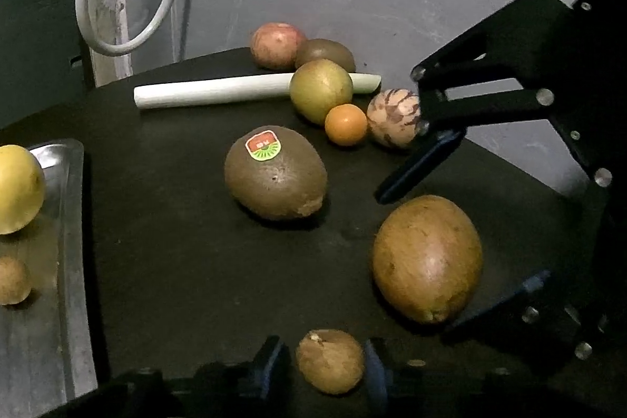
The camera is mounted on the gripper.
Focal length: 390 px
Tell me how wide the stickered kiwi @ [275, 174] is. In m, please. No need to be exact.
I'd say 0.06 m.

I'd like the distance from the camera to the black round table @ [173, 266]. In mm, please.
The camera is 207 mm from the black round table @ [173, 266].

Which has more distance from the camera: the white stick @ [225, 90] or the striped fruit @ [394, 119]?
The white stick is deeper.

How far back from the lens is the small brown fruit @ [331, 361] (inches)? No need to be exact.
6 in.

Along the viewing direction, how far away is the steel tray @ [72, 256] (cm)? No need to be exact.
Close to 18 cm.

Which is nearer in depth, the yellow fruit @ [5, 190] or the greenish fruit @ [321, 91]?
It looks like the yellow fruit is nearer.

